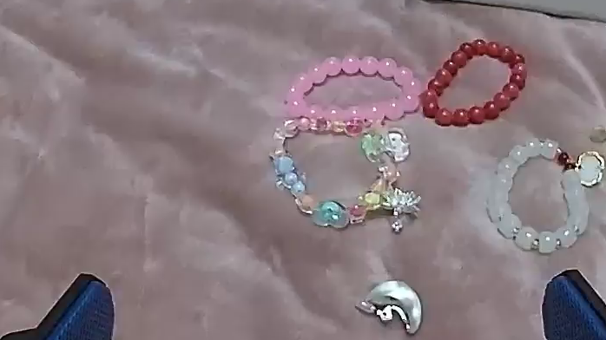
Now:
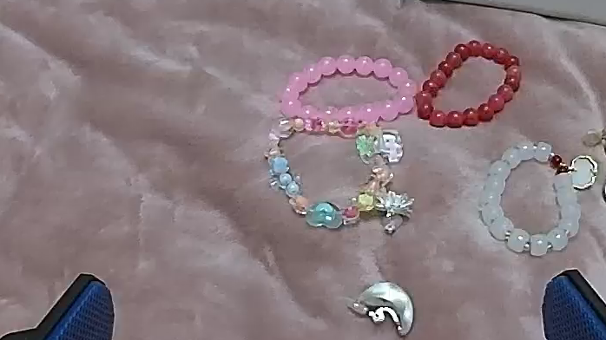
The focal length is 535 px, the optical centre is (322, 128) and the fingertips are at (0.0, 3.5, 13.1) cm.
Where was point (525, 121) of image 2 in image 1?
[532, 119]
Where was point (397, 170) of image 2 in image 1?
[403, 168]
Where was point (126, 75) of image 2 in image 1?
[130, 76]
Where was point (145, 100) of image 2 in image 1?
[150, 102]
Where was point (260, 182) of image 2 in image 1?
[266, 183]
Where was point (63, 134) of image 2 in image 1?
[67, 135]
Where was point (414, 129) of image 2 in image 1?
[420, 128]
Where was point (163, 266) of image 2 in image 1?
[170, 267]
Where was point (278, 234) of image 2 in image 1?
[285, 235]
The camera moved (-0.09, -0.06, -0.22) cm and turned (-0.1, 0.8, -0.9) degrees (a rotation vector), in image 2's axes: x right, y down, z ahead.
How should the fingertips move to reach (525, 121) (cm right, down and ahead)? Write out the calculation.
Match in image 1: (532, 119)
Lens distortion: small
Corrected for the turn = (532, 119) rotated by (0.1, -0.8, 0.9) degrees = (524, 121)
Shift in x = 524 - 525 = -1 px, too small to triangulate
Depth ~ 29.4 cm
Right of the camera ~ 11.8 cm
Down from the camera ~ -0.4 cm
Offset = (right, down, depth) - fingertips = (11.8, -0.4, 29.4) - (0.0, 3.5, 13.1) = (11.8, -3.9, 16.3) cm
Would the fingertips close on that exact spot? no
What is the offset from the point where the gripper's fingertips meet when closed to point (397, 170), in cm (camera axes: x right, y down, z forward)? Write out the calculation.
Match in image 1: (403, 168)
Lens distortion: small
Corrected for the turn = (403, 168) rotated by (0.1, -0.8, 0.9) degrees = (395, 168)
Shift in x = 395 - 397 = -2 px, too small to triangulate
Depth ~ 27.6 cm
Right of the camera = (x - centre x) * depth / focal length = (397 - 322) * 27.6 / 535 = 3.9 cm
Down from the camera = (y - centre y) * depth / focal length = (170 - 128) * 27.6 / 535 = 2.2 cm
Offset = (right, down, depth) - fingertips = (3.9, 2.2, 27.6) - (0.0, 3.5, 13.1) = (3.9, -1.3, 14.5) cm
Would the fingertips close on that exact spot? no
